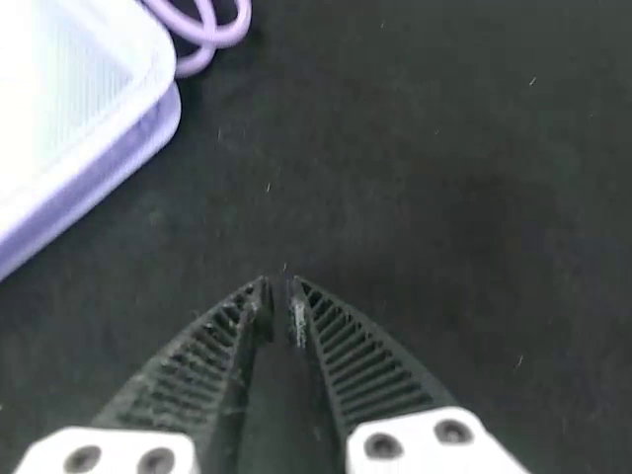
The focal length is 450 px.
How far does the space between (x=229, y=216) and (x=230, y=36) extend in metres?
0.073

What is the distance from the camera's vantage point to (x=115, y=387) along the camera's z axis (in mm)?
148

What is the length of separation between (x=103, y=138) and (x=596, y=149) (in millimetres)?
212

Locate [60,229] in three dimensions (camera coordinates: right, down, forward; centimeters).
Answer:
(-8.6, -0.1, 15.5)

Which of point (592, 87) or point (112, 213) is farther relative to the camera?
point (592, 87)

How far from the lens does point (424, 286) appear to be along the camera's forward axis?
6.98 inches

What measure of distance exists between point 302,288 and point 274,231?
0.051 m

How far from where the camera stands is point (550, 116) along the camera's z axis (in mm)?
211

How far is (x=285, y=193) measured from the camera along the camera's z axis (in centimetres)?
17.6

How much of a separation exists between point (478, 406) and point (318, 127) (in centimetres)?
12.5

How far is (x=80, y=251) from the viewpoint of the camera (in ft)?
0.514

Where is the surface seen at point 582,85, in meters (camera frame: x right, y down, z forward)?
(0.133, -0.071, 0.219)

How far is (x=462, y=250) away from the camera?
185 mm

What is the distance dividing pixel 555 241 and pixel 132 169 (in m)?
0.175

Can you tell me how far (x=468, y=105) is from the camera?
0.203 meters

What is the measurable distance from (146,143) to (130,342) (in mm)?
71

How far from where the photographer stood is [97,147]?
0.464 feet

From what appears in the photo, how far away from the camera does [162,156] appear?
171mm

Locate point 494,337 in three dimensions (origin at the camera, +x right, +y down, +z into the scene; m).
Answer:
(0.072, 0.042, 0.177)
